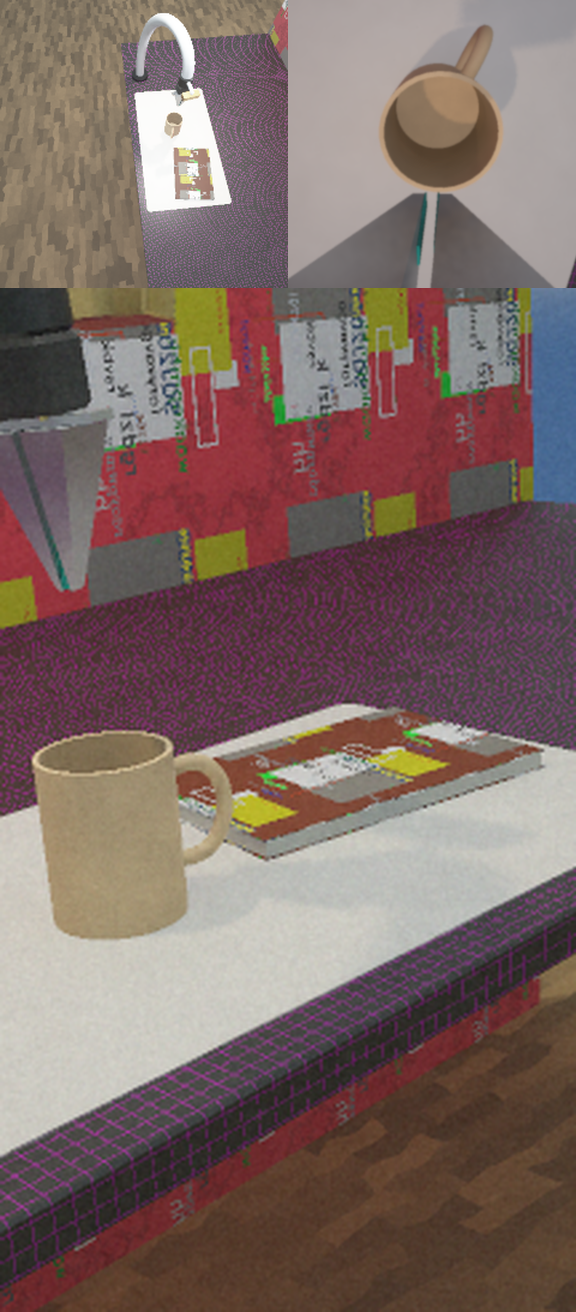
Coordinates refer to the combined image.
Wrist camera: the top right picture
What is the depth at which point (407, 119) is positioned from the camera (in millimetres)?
318

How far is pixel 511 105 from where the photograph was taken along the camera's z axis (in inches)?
12.56

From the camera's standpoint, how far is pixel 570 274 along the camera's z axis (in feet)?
1.203

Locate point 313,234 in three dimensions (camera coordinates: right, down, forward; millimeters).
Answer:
(-111, 84, 350)

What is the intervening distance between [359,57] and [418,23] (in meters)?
0.057

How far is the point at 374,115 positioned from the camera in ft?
1.051

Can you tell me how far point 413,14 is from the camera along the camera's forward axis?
298 mm

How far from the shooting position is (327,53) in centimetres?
30.6

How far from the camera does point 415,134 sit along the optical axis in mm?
321

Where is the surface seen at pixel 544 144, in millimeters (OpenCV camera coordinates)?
(102, 1, 329)

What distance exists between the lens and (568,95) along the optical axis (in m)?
0.317

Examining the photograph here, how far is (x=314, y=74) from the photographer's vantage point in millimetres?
310

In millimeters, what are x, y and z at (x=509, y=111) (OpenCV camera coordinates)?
(69, -29, 320)
